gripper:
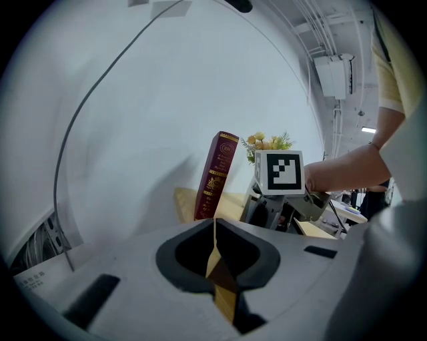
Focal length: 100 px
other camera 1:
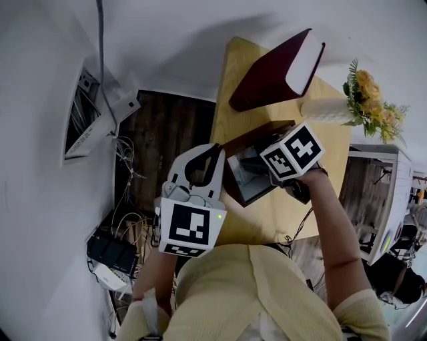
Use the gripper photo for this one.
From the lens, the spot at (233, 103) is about 16.6 in away.
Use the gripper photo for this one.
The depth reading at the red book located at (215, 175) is 8.0 in.
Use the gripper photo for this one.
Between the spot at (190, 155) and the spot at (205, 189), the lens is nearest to the spot at (205, 189).
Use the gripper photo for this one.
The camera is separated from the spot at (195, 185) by 16.3 in.
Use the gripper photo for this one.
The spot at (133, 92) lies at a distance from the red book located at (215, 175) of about 15.5 in.
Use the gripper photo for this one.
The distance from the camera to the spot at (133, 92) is 9.4 in.
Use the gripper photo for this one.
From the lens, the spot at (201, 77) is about 13.1 in away.
